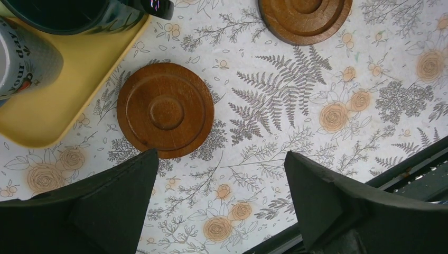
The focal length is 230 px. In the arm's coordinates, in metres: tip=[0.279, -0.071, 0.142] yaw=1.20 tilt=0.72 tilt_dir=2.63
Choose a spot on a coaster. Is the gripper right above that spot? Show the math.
Coaster: at (165, 110)
Going straight down, the gripper lands at: (210, 128)
Gap right in the picture ~ -0.052 m
Gap up in the picture ~ 0.021 m
Picture right, in the arm's axes = (cos(yaw), sin(yaw)) = (cos(1.20), sin(1.20)) = (0.362, 0.932)
Picture up, in the arm's axes = (-sin(yaw), cos(yaw)) = (-0.932, 0.362)
Move = gap right * picture right + gap up * picture up = -0.052 * (0.362, 0.932) + 0.021 * (-0.932, 0.362) = (-0.038, -0.041) m
Goal = tip + move = (0.279, -0.071) + (-0.038, -0.041) = (0.241, -0.112) m
Length of the move = sqrt((-0.038)**2 + (-0.041)**2) = 0.056 m
Lined up (within 0.02 m)? 0.056 >= 0.02, so no
